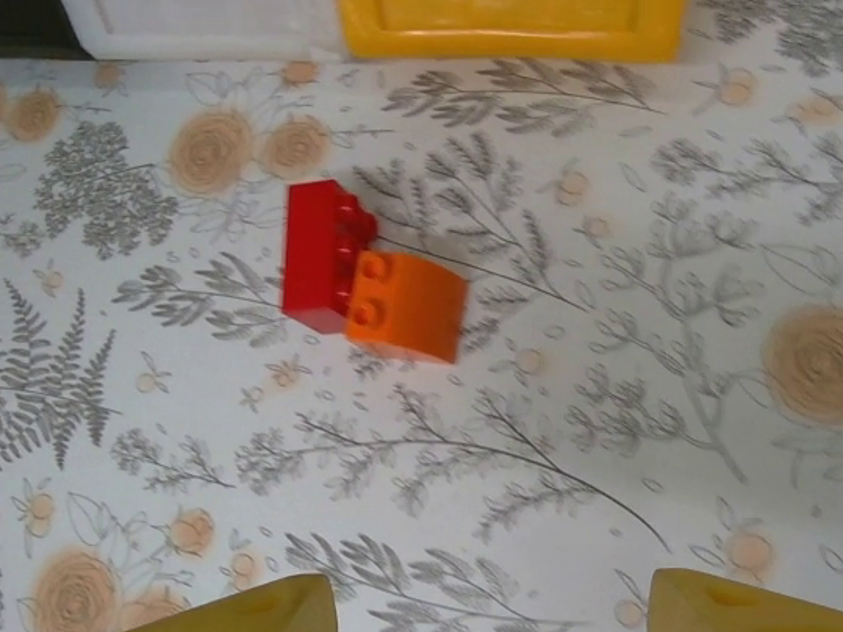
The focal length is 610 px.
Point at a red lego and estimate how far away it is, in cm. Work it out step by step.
Location: (329, 227)
Edges: (326, 332), (333, 181)
Apparent size = √((333 - 326)² + (332 - 181)²) = 151 px
Actual size ≈ 5.4 cm
Distance = focal length · actual size / apparent size = 610 · 5.4 / 151 = 21.8 cm
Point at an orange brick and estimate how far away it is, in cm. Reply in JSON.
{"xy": [408, 301], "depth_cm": 20.3}
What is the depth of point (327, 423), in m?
0.231
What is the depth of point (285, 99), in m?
0.264
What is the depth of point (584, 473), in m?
0.207
